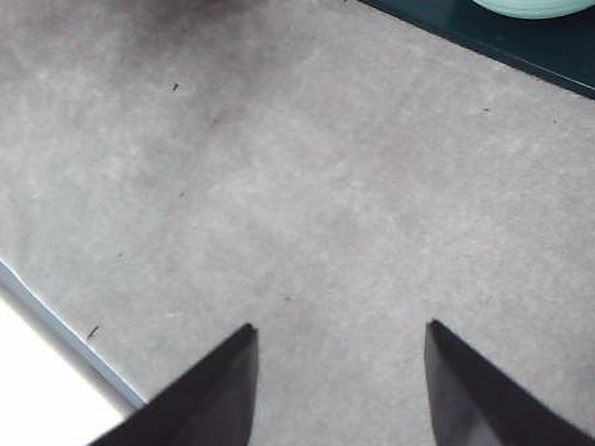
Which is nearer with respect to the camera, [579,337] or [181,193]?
[579,337]

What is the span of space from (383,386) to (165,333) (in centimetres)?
12.3

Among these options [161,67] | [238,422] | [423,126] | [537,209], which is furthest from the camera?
[161,67]

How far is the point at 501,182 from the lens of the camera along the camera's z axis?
29.0cm

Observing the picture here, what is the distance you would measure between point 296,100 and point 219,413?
0.27m

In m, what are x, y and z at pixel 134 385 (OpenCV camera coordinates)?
(-0.086, 0.086, 0.329)

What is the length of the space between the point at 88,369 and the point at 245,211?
122 mm

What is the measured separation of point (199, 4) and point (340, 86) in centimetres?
12.9

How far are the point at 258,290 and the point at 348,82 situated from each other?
0.13 metres

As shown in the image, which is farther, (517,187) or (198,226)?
(198,226)

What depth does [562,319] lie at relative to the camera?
262 mm

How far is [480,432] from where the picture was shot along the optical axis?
0.283 feet

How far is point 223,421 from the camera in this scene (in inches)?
3.90

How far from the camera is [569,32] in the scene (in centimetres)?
29.9

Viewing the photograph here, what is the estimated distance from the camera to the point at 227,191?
1.136 ft

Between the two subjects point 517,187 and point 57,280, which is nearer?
point 517,187

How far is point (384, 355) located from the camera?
285 millimetres

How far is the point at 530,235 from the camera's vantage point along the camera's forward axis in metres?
0.28

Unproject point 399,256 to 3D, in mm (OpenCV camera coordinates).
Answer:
(51, 17, 297)

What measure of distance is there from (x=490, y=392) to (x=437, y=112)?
0.24 metres

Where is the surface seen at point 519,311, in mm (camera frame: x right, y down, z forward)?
(101, 40, 269)

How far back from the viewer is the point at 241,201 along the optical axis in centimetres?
34.1

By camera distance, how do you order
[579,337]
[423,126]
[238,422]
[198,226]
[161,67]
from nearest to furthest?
[238,422]
[579,337]
[423,126]
[198,226]
[161,67]
